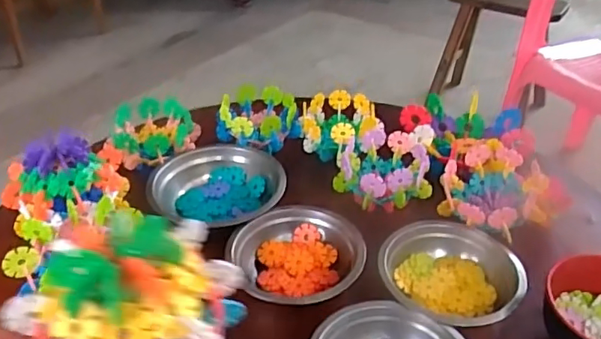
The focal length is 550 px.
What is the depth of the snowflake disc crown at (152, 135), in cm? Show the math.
Opposite edges: (111, 133), (200, 133)
Actual size ≈ 12.3 cm
Size in the image = 200 - 111 = 89 px
Depth = focal length × actual size / size in the image = 550 × 12.3 / 89 = 76.0 cm
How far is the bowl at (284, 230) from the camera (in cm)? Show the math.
Opposite edges: (224, 255), (367, 255)
Actual size ≈ 15.7 cm
Size in the image = 367 - 224 = 143 px
Depth = focal length × actual size / size in the image = 550 × 15.7 / 143 = 60.4 cm
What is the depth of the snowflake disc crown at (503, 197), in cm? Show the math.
Opposite edges: (446, 161), (565, 209)
Actual size ≈ 15.6 cm
Size in the image = √((565 - 446)² + (209 - 161)²) = 128 px
Depth = focal length × actual size / size in the image = 550 × 15.6 / 128 = 67.0 cm
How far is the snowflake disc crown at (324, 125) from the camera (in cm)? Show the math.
Opposite edges: (302, 136), (374, 105)
Actual size ≈ 11.2 cm
Size in the image = √((374 - 302)² + (136 - 105)²) = 78 px
Depth = focal length × actual size / size in the image = 550 × 11.2 / 78 = 79.0 cm
